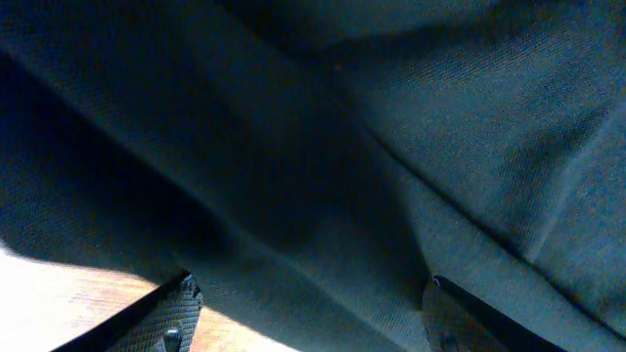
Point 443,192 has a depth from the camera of 115 mm.
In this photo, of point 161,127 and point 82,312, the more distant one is point 82,312.
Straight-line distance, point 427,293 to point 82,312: 121 mm.
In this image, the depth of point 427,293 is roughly 93 mm.
